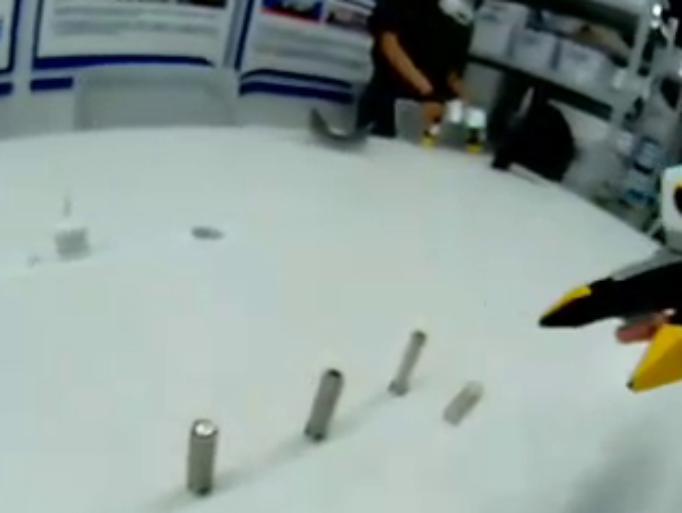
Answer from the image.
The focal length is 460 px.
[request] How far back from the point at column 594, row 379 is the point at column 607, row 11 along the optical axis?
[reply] ~151 cm
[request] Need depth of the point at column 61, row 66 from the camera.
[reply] ~163 cm
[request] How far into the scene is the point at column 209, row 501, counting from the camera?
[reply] ~23 cm
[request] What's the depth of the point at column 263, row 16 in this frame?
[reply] ~212 cm
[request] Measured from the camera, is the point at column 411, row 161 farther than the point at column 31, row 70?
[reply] nope
